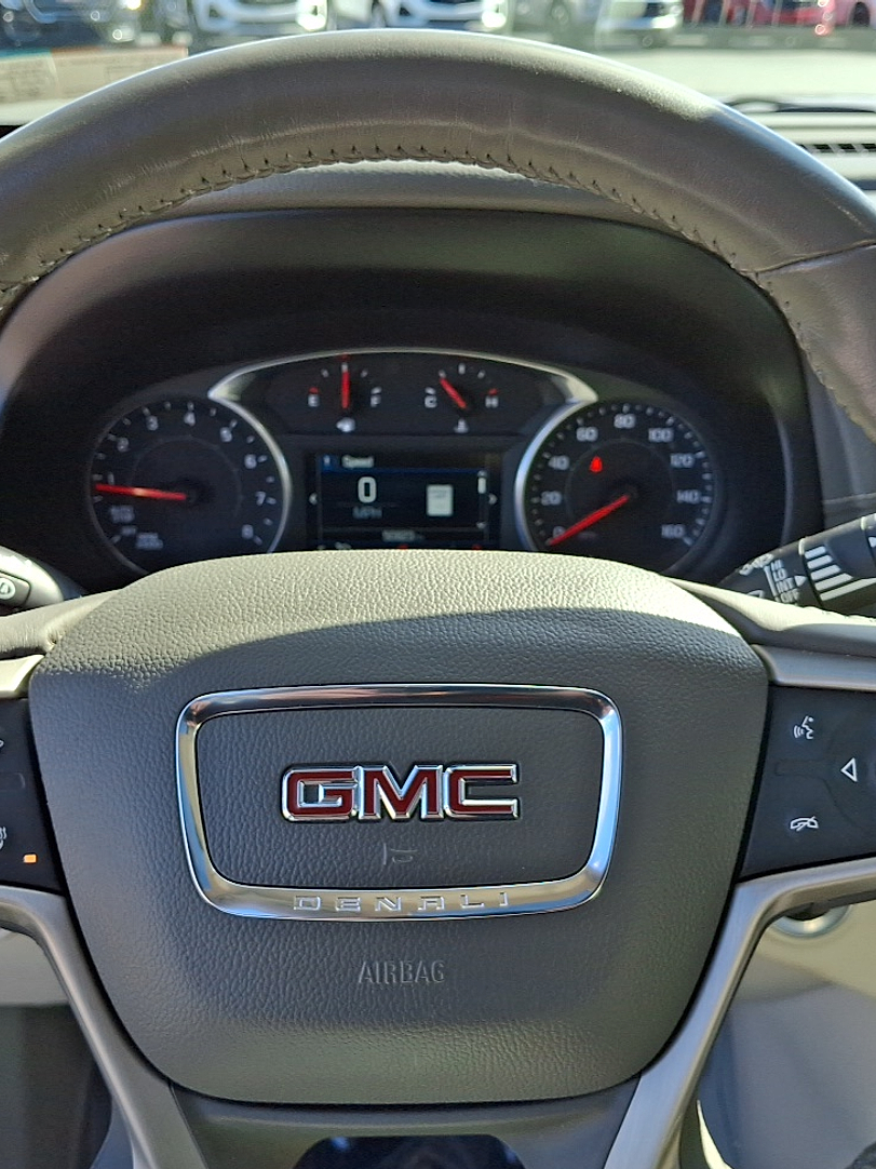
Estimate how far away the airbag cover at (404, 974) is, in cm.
34.4
